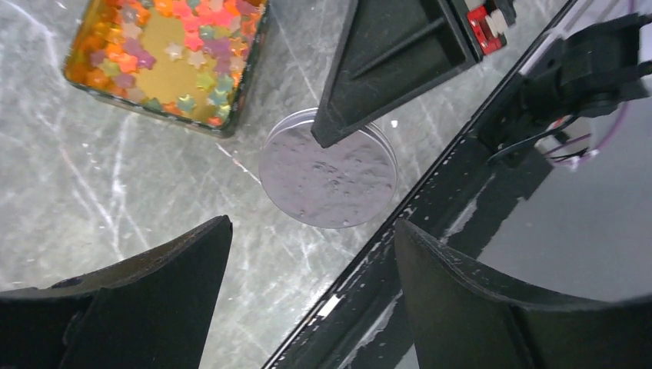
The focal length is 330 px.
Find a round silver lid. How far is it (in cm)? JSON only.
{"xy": [329, 184], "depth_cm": 20.1}
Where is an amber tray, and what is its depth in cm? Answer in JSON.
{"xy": [161, 59], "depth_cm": 38.7}
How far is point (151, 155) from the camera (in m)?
0.385
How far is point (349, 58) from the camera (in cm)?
16.0
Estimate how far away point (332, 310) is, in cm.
40.2
